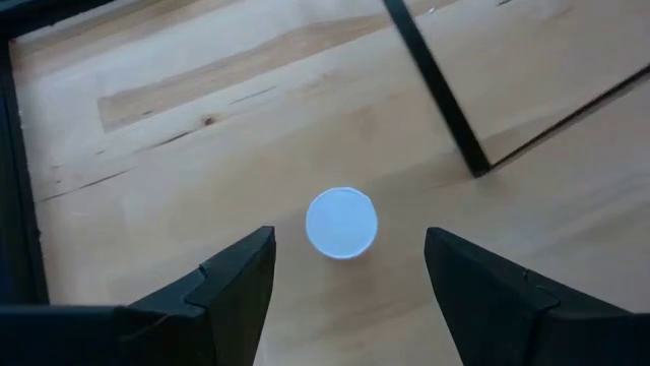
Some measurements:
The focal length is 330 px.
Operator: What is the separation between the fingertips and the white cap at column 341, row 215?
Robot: 1.7 cm from the fingertips.
